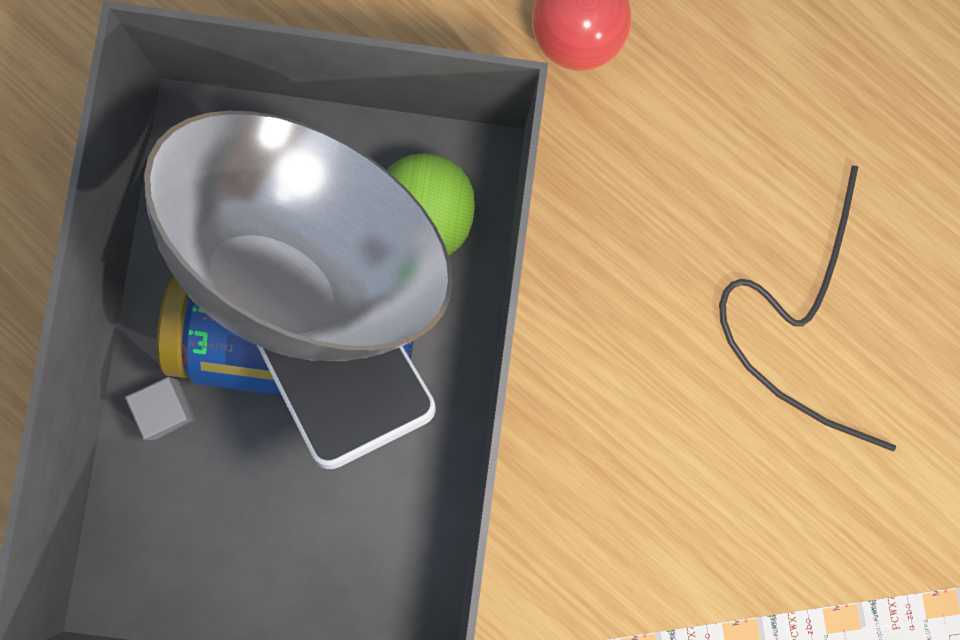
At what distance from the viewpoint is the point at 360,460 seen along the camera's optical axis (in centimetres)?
71.4

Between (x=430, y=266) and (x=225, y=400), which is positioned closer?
(x=430, y=266)

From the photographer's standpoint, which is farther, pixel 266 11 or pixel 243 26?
pixel 266 11

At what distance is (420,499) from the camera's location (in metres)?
0.713

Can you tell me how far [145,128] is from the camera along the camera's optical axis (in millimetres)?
722

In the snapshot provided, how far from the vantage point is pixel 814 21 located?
76.7 centimetres

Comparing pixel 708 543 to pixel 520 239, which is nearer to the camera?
pixel 520 239

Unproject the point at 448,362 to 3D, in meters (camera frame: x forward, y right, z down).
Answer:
(0.724, -0.021, 0.028)

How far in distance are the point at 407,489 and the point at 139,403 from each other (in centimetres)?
18.0

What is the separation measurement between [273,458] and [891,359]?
423 millimetres

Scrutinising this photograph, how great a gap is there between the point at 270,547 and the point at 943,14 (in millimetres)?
596

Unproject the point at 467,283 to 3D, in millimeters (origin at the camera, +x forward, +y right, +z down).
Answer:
(731, -8, -25)

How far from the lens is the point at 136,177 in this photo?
717mm

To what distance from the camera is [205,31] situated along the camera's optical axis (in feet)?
2.103

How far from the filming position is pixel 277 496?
0.709 metres

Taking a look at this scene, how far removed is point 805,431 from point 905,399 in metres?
0.073

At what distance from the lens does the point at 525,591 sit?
711 millimetres
